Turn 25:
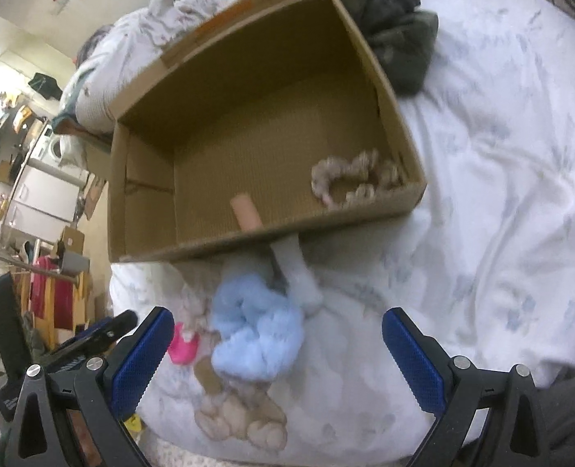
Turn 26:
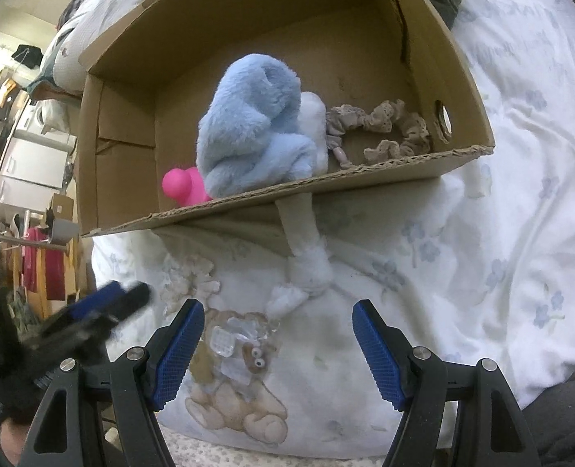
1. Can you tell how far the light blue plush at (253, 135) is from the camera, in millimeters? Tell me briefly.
Maybe 101 mm.
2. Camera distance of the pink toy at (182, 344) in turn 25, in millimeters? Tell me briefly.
About 230 mm.
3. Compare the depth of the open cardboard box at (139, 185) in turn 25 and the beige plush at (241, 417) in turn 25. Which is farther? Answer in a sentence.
It's the open cardboard box.
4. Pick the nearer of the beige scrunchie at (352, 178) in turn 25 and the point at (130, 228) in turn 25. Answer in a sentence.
The beige scrunchie at (352, 178) in turn 25 sits closer.
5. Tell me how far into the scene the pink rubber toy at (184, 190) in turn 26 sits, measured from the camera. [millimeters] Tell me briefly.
Roughly 202 mm from the viewpoint.
